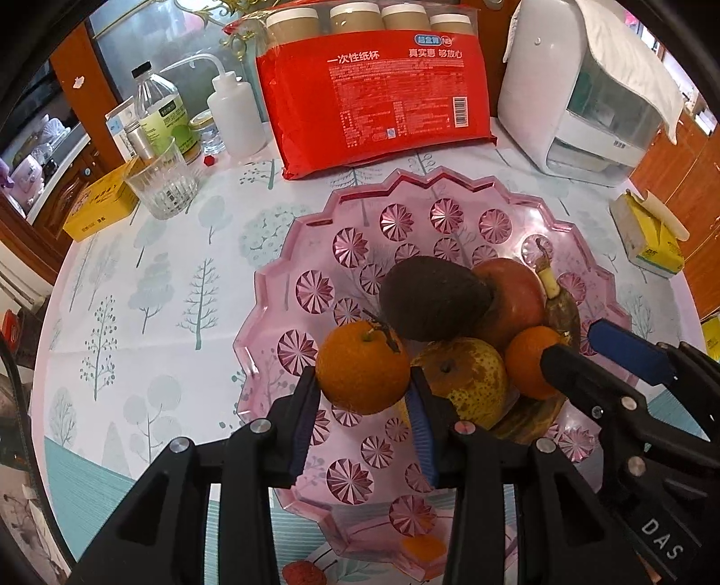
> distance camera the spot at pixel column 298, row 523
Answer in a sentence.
The distance between the lens and the spot at pixel column 298, row 523 is 15.4 cm.
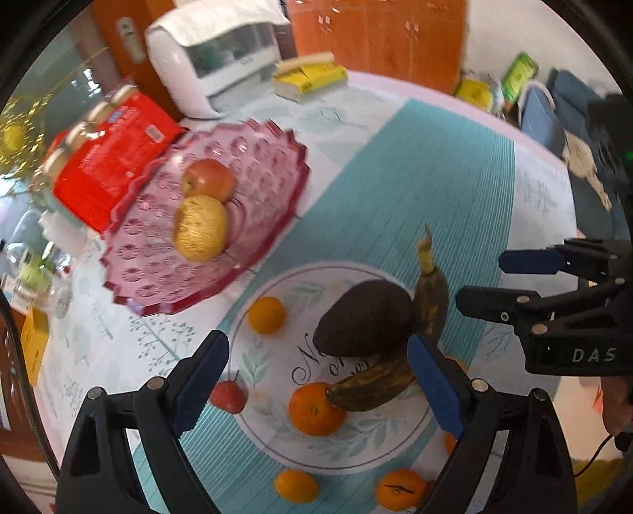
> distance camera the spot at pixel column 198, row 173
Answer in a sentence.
The distance between the lens and the spot at pixel column 198, row 173 is 25.4 cm.
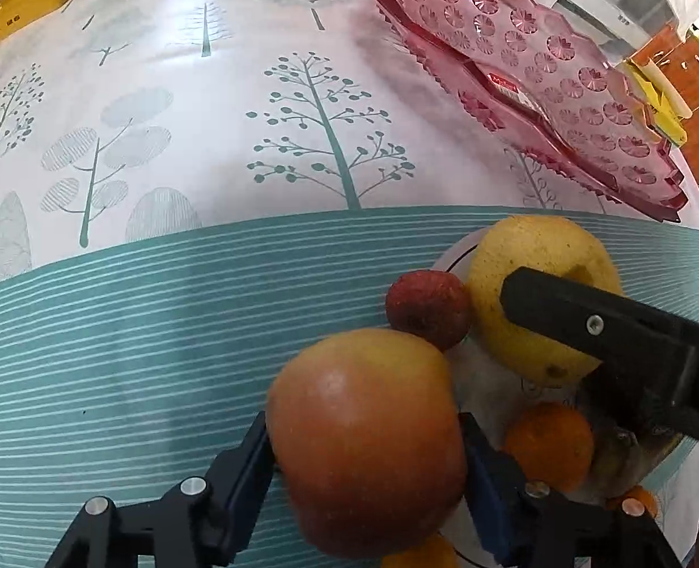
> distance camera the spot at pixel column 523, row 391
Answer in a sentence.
The distance between the lens and the spot at pixel column 523, row 391 is 15.0 cm.
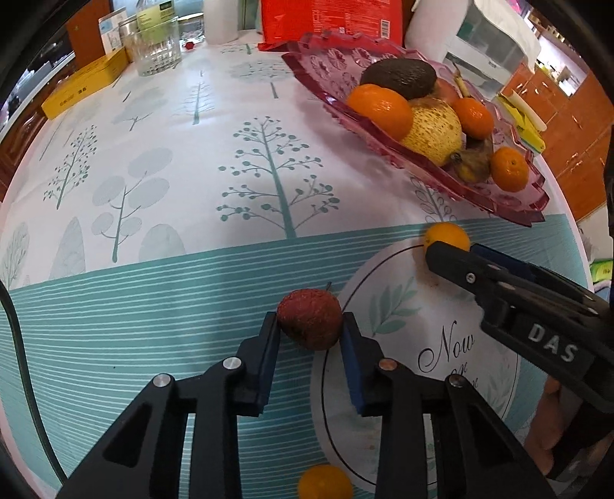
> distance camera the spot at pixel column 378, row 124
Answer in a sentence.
The distance between the lens and the spot at pixel column 378, row 124 is 13.2 cm.
